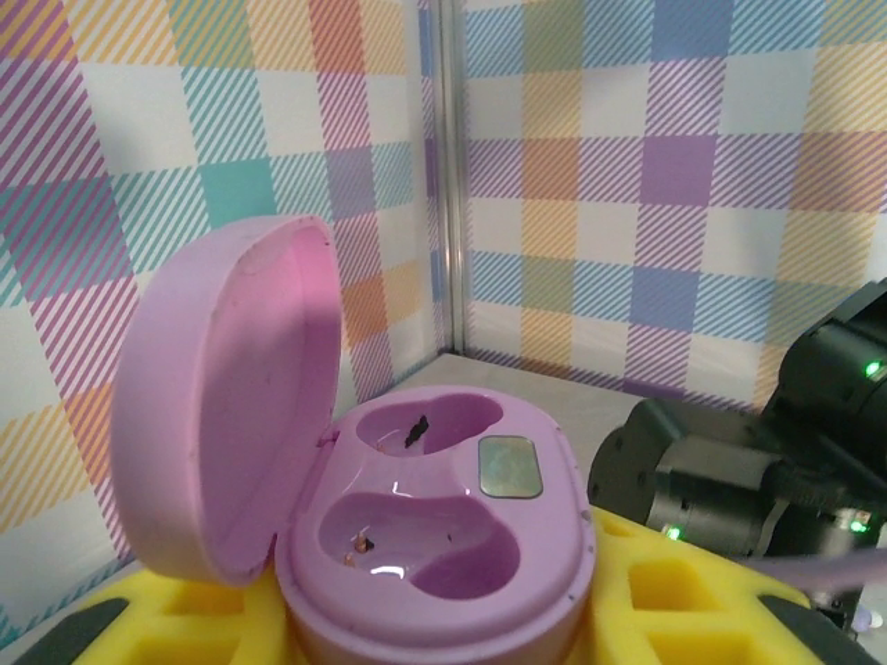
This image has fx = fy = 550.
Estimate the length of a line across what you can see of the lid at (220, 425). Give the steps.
Actual size: about 4.2 cm
Edges: (203, 578), (245, 220)
Size in pixels = sqrt((245 - 203)^2 + (578 - 220)^2) = 360 px
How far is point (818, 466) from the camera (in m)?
0.224
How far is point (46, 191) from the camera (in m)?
0.428
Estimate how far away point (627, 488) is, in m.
0.236
